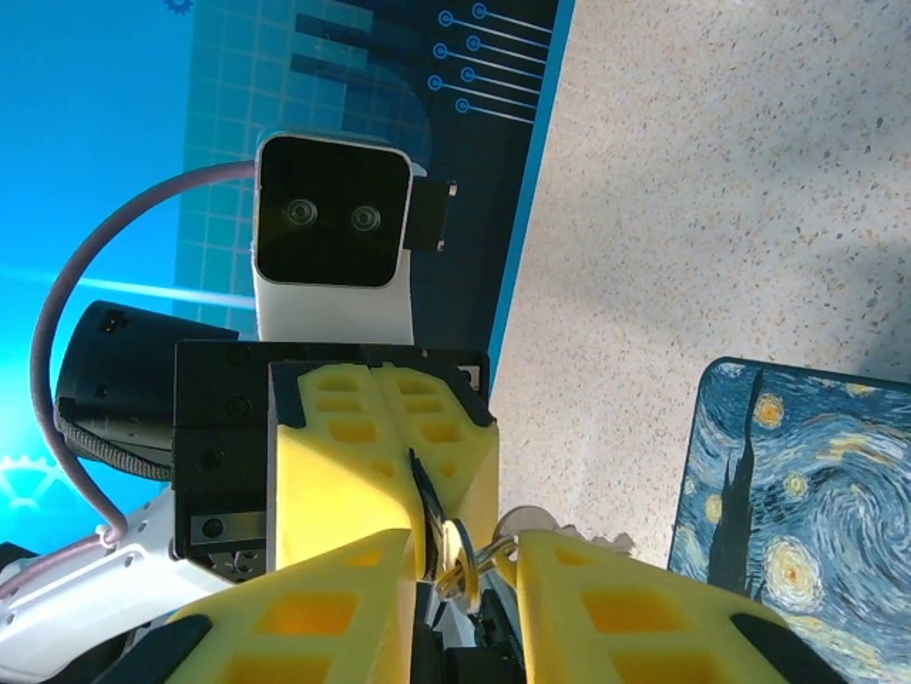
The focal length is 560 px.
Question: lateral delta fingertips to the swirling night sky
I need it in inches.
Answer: 4.6 inches to the right

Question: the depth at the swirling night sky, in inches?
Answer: 6.8 inches

